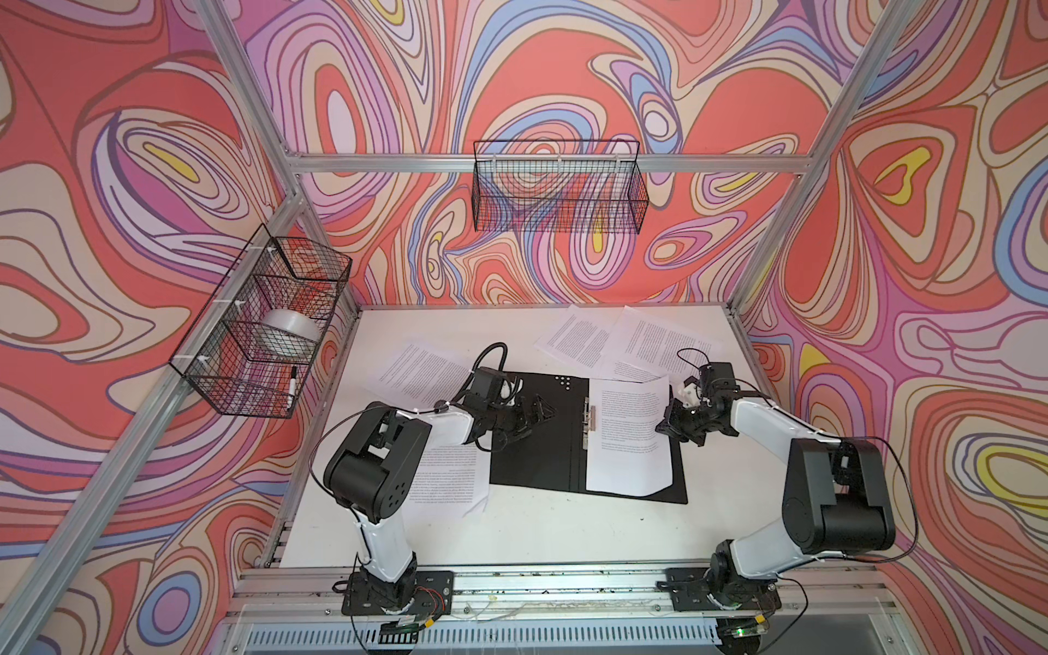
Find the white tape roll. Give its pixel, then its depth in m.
(283, 334), 0.709 m
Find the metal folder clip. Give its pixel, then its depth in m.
(589, 418), 0.978 m
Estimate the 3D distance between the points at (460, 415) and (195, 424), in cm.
45.1
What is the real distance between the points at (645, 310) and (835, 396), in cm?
53.1
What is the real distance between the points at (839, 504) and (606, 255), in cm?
83.3
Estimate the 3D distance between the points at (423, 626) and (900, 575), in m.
0.87
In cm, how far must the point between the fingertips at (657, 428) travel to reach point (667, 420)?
11.1
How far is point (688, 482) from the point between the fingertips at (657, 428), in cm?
13.1
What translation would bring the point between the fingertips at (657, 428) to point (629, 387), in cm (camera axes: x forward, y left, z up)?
10.4, 3.9, 8.3
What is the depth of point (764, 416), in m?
0.60
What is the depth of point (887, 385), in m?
0.74
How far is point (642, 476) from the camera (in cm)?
89.1
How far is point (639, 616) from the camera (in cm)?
73.1
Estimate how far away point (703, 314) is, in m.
1.25
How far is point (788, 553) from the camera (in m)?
0.53
